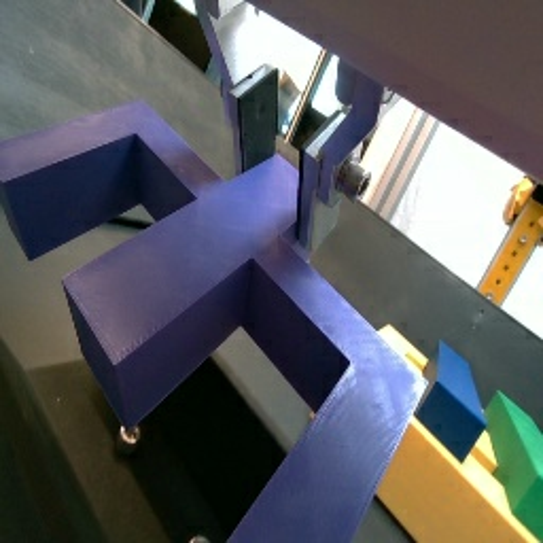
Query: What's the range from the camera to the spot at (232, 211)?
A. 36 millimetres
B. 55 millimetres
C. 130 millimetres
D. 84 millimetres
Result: C
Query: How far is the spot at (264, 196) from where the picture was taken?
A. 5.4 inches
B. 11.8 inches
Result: A
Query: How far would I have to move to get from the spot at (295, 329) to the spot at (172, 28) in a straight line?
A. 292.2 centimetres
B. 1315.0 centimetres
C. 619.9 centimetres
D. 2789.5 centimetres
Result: A
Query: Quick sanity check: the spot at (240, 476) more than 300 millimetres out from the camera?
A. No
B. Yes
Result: A
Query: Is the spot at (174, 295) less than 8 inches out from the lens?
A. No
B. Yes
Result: B
